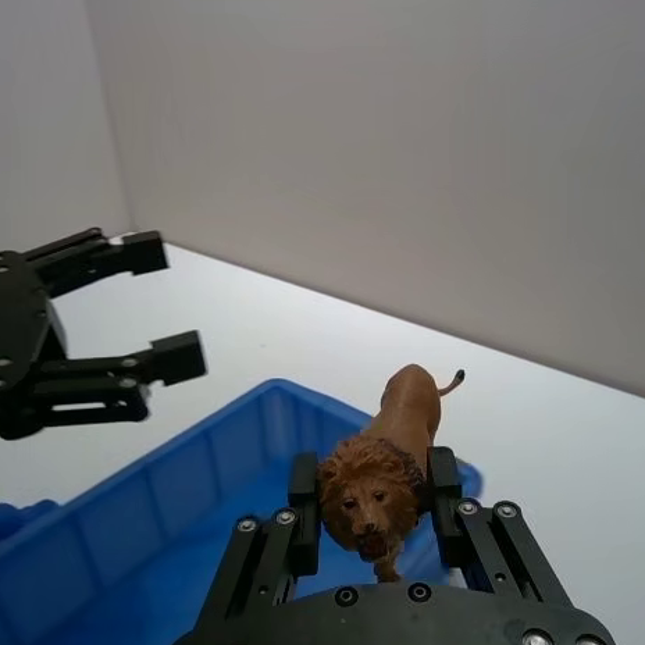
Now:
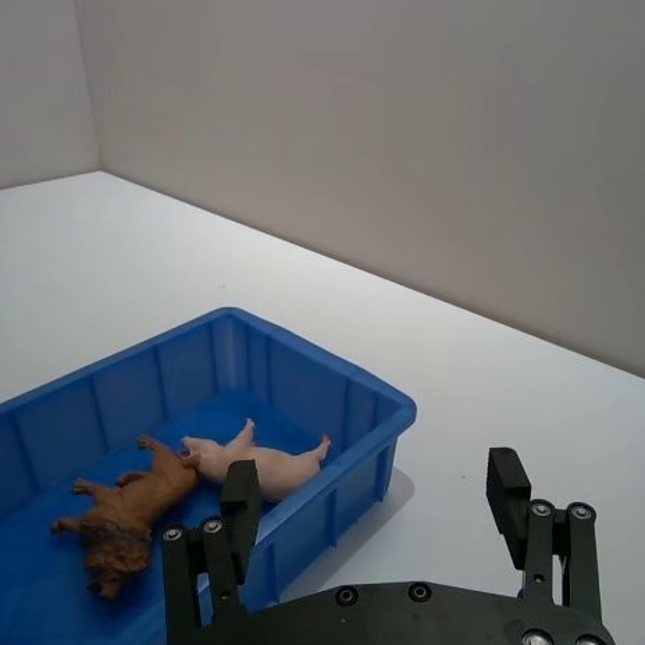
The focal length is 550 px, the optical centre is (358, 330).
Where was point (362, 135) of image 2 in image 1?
[390, 188]
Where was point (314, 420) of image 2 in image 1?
hidden
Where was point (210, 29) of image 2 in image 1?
[232, 96]
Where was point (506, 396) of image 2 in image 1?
[564, 448]
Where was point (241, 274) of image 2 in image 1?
[278, 334]
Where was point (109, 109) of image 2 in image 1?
[137, 176]
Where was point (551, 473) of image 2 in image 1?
[622, 532]
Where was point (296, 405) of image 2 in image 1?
hidden
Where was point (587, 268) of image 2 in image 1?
[634, 307]
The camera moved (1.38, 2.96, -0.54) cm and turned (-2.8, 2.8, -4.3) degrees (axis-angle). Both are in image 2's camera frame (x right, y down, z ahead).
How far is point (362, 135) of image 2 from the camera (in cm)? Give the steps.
Match in image 1: (390, 188)
Lens distortion: small
With the camera's turn undone = (390, 188) rotated by (2.8, -2.8, 4.3) degrees = (375, 161)
Shift in y = 161 - 135 = 26 px
Pixels from centre = 161 - 330 = -169 px
Depth = (focal length · move down - pixels from centre · move ahead) / shift = (550 · 2.96 - (-169) · (-0.54)) / 26 = (1628 - 91.26) / 26 = 1536.74 / 26 = 59.1 cm
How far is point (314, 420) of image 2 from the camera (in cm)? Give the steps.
Match in image 1: hidden, so can't triangulate
Depth by eye ≈ 39.7 cm
